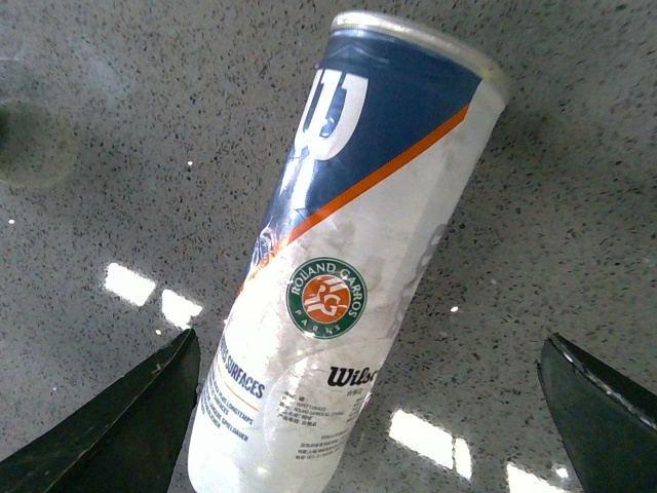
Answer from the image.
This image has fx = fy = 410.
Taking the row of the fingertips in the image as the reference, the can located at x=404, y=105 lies above it.
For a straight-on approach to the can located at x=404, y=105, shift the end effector 0.6 inches right and 1.8 inches up.
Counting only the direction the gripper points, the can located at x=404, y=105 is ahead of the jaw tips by 2.3 inches.
